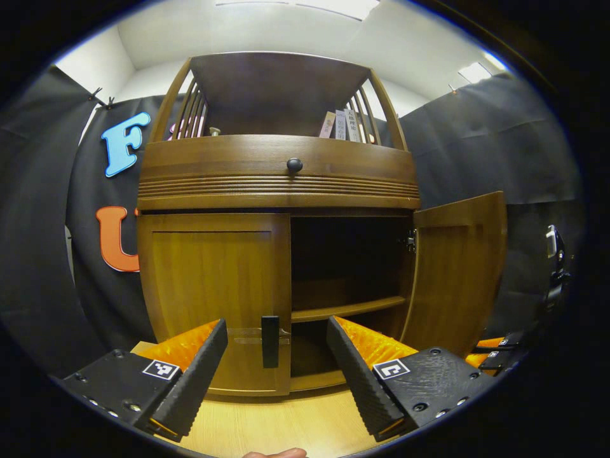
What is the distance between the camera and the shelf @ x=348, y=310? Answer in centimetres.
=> 36.5 cm
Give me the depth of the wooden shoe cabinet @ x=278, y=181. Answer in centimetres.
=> 31.5 cm
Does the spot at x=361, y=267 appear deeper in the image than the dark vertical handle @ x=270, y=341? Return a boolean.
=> true
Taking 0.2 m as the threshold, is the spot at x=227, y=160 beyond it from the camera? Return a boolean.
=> true
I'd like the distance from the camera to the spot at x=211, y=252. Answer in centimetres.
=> 29.3 cm
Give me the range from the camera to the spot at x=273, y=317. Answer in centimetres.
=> 31.2 cm
